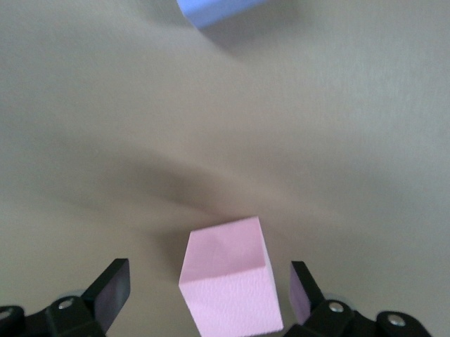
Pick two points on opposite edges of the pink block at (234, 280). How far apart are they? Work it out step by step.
Physical size ≈ 6.0 cm
Endpoints: (182, 292), (272, 272)
Size in pixels = √((272 − 182)² + (292 − 272)²) = 92 px
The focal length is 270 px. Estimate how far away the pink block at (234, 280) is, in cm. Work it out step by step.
Depth = focal length × physical size / size in pixels = 270 × 6.0 / 92 = 17.6 cm
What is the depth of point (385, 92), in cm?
19.2
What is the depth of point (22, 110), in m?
0.198
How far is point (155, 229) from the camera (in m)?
0.233
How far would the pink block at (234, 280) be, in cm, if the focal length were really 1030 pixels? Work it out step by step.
Depth = focal length × physical size / size in pixels = 1030 × 6.0 / 92 = 67.2 cm
